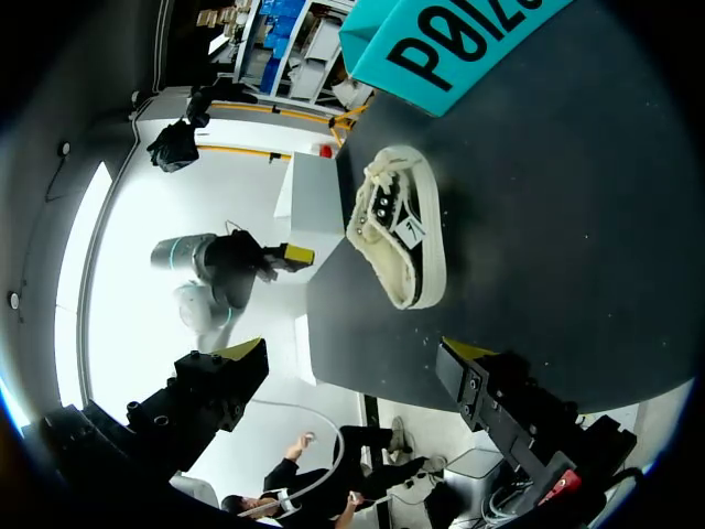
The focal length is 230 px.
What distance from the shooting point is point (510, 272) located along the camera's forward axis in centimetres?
20.2

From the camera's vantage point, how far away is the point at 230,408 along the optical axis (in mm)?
70

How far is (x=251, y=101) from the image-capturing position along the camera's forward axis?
163.4cm

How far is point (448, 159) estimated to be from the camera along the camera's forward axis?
0.935ft

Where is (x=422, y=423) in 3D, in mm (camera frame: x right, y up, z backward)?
(426, -1005, -1142)

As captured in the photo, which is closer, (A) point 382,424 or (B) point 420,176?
(B) point 420,176

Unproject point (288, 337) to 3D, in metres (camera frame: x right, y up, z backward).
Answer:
(-0.494, -0.573, -1.642)

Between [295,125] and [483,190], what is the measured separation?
91.40 inches

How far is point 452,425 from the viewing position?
3.091ft

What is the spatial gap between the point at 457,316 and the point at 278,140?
8.042ft

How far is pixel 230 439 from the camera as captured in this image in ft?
3.801

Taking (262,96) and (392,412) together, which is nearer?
(392,412)

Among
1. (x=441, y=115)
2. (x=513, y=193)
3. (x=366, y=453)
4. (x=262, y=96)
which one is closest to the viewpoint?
(x=513, y=193)

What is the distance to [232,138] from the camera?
6.246 ft

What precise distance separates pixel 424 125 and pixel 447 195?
0.472ft

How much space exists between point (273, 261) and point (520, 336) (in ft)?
1.092

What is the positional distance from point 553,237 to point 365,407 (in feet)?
6.093

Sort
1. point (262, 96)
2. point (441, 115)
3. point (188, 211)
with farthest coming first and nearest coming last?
point (262, 96), point (188, 211), point (441, 115)

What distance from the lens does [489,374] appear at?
0.210ft

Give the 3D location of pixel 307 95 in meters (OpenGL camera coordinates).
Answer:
(-0.464, 1.684, -1.890)

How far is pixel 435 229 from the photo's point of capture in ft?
0.954

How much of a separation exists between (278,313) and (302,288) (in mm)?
283

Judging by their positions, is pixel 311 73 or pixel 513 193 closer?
pixel 513 193
